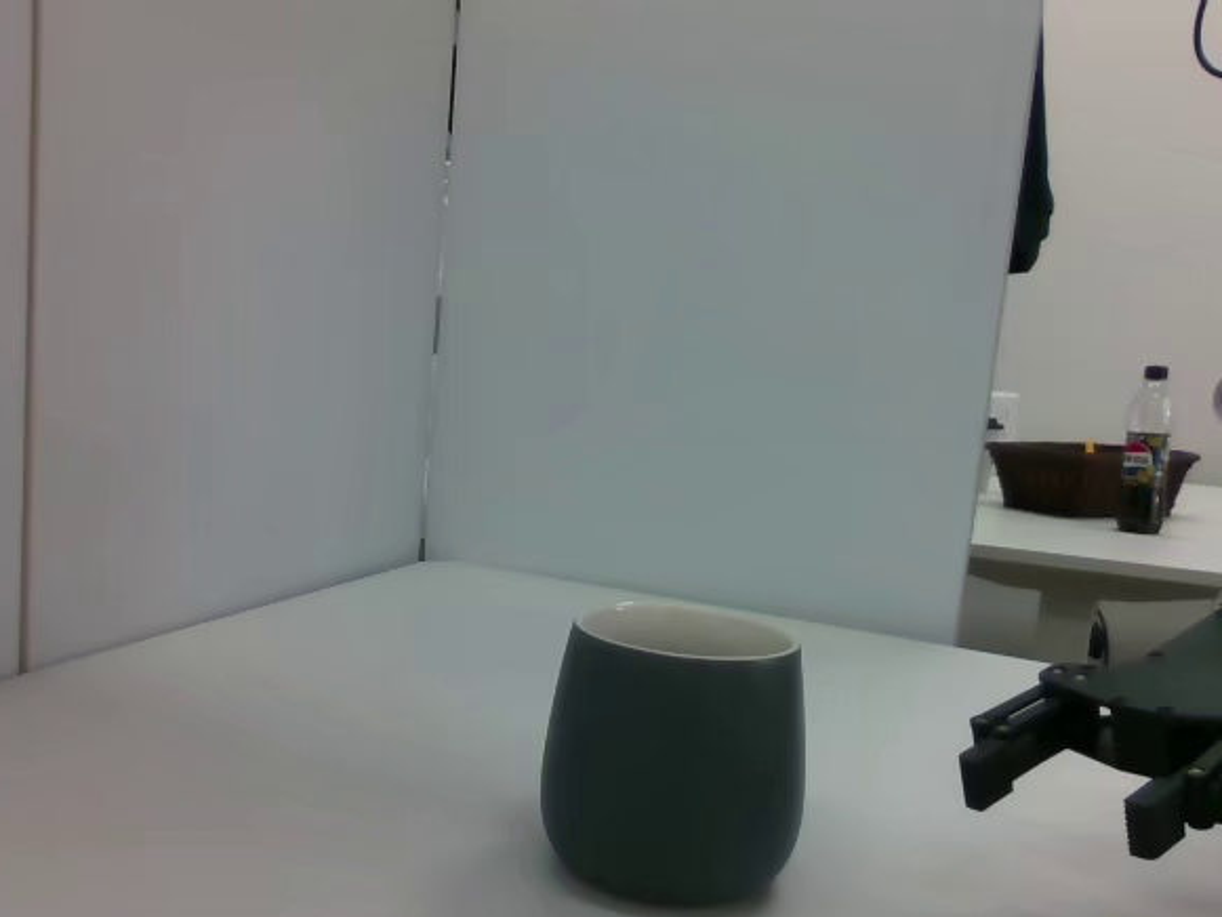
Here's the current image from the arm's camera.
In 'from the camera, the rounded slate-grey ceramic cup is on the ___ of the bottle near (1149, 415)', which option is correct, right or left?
left
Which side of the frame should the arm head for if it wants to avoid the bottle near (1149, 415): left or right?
left
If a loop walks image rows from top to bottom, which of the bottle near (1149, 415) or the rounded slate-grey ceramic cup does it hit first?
the bottle
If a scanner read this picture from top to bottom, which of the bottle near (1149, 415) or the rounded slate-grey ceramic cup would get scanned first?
the bottle
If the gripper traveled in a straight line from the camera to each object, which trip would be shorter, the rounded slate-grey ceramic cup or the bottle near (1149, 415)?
the rounded slate-grey ceramic cup
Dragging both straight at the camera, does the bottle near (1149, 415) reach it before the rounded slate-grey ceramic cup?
no
